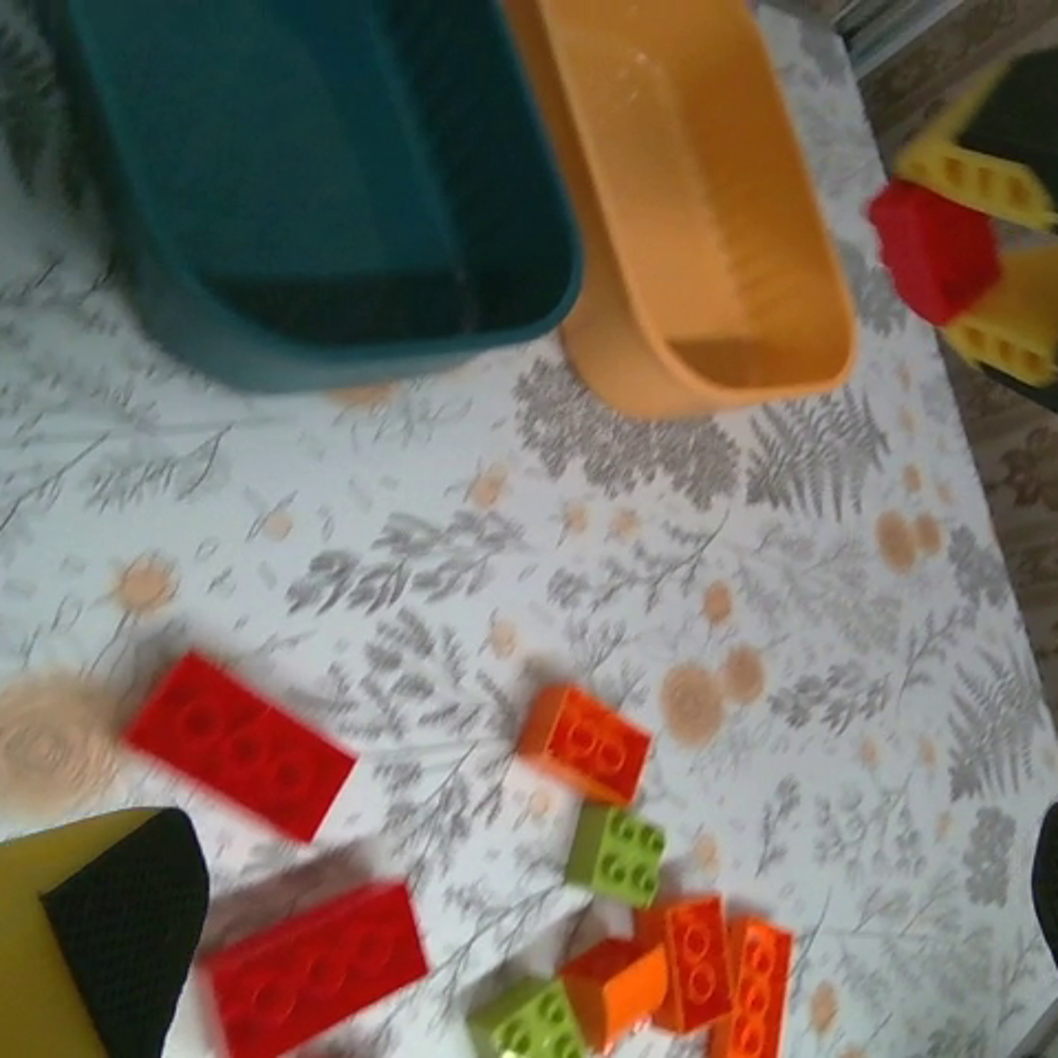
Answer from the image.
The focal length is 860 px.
How wide does the green lego located at (616, 860) measure? In centimeters, please.
=> 3.7 centimetres
What's the distance from my viewpoint to the green lego located at (616, 860)? In centimeters, please.
=> 33.4 centimetres
I need the width of the orange curved lego located at (576, 737). In centimeters, please.
=> 3.3 centimetres
Length of the orange curved lego located at (576, 737)? In centimeters, please.
=> 5.3 centimetres
